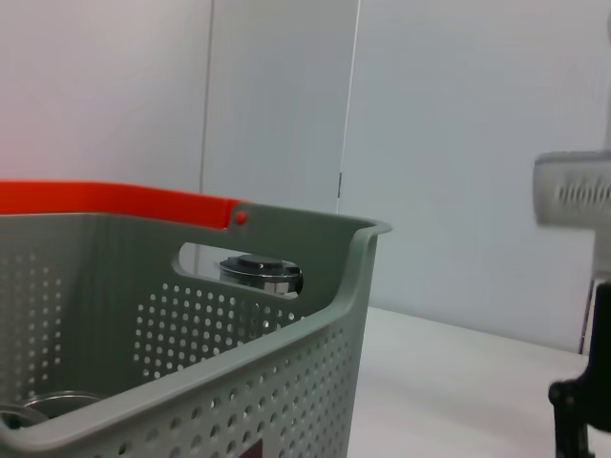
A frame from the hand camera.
**Question:** Estimate, in the real 3D scene, the distance from the spot at column 247, row 276 to the spot at column 59, row 211.
**Answer:** About 7 inches, straight-line.

**Question:** does the spot at column 276, row 125 sit closer to the lens than the spot at column 58, row 302 does
Reply YES or NO.
**Answer:** NO

**Question:** Let me know the depth of the spot at column 59, row 211.
**Answer:** Roughly 17 inches from the viewpoint.

